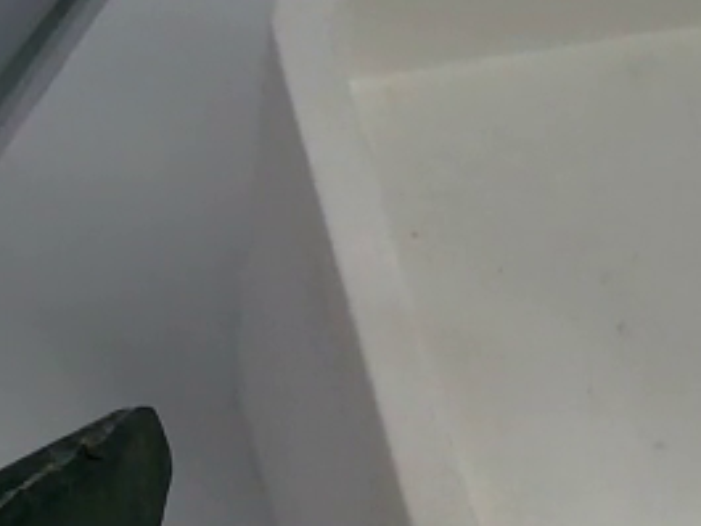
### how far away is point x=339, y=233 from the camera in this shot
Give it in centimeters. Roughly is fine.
The camera is 24 cm from point x=339, y=233.

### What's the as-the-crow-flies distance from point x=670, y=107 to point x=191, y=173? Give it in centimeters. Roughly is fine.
Around 30 cm.

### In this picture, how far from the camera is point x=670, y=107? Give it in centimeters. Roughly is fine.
30 cm, roughly.

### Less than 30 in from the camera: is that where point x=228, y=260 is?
Yes

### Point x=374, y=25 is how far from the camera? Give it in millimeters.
Looks like 266 mm.

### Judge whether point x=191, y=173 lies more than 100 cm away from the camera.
No

